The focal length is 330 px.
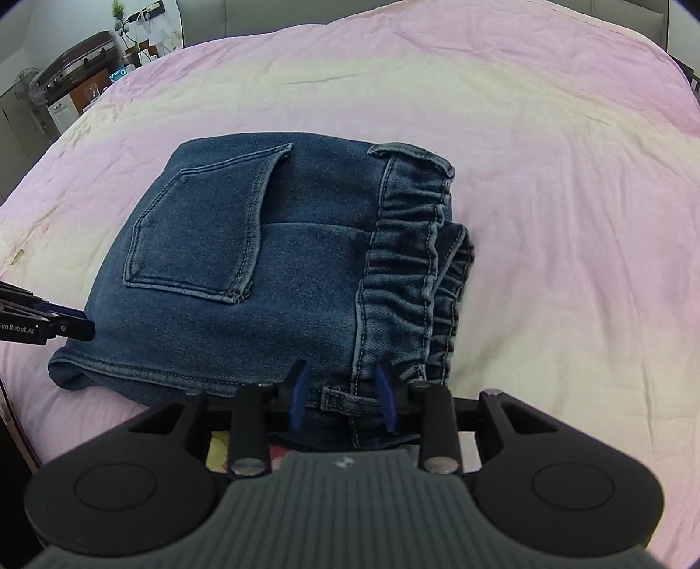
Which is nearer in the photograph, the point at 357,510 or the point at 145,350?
the point at 357,510

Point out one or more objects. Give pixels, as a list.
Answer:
- pants (245, 280)
- elastic waistband (407, 272)

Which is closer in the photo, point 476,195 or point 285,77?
point 476,195

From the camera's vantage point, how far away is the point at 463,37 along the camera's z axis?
474 millimetres

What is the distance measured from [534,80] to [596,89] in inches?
5.52

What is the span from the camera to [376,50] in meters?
0.486

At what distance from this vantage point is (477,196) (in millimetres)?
280

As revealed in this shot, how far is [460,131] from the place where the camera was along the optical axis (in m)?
0.334

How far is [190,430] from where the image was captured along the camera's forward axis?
0.220ft

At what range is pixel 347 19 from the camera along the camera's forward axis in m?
0.618

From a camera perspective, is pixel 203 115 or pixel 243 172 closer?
pixel 243 172

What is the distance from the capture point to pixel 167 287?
7.01 inches

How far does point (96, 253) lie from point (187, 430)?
1.195 feet

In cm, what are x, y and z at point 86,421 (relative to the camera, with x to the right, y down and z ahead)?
(-23.1, 10.9, 19.4)

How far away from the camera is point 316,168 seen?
0.223 meters

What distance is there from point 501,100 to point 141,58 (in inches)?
72.21

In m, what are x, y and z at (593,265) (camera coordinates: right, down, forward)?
(0.207, -0.026, 0.224)

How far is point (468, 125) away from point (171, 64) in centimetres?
85.1
